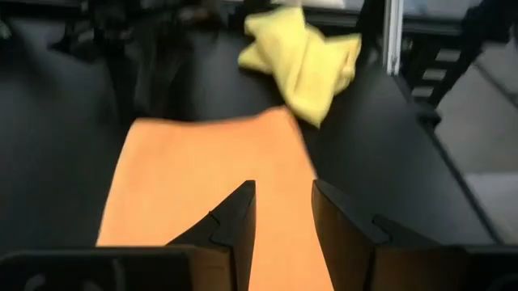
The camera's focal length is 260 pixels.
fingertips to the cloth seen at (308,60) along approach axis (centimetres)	25
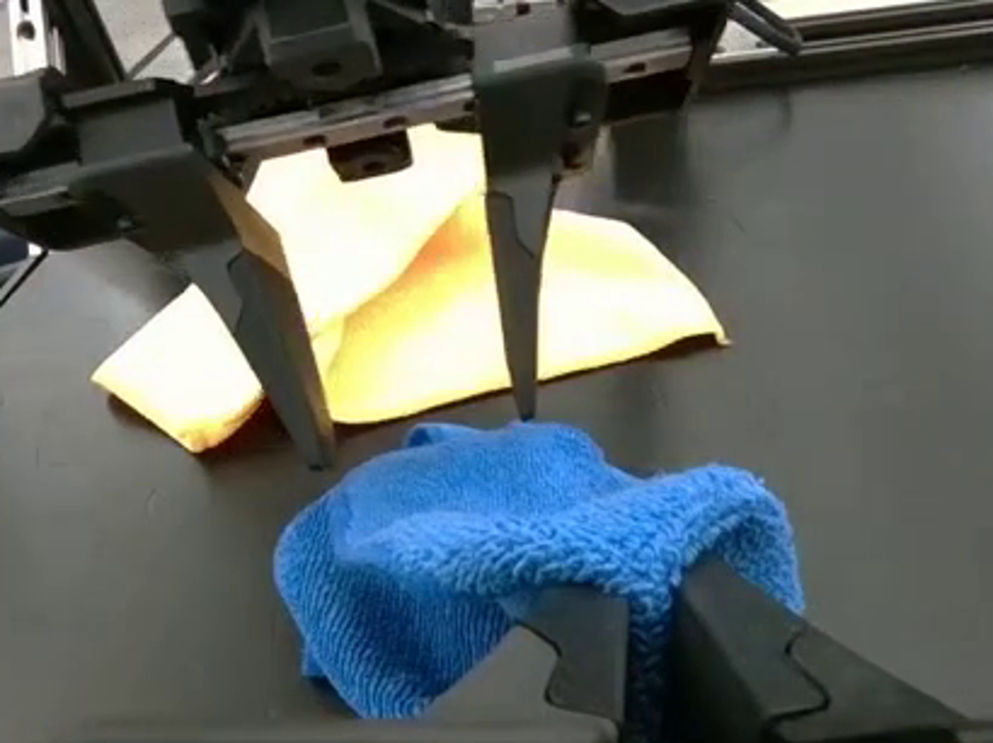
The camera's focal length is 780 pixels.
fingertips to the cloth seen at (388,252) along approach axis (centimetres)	26
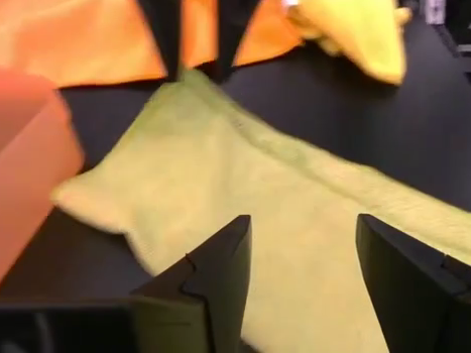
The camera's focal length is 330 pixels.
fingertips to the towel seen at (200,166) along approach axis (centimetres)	14
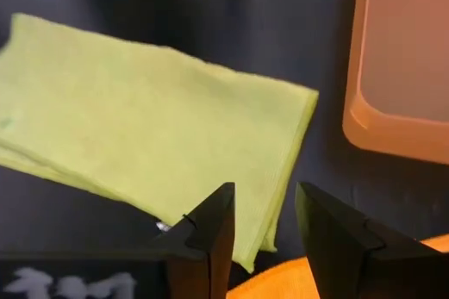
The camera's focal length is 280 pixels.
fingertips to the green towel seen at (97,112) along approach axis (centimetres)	15
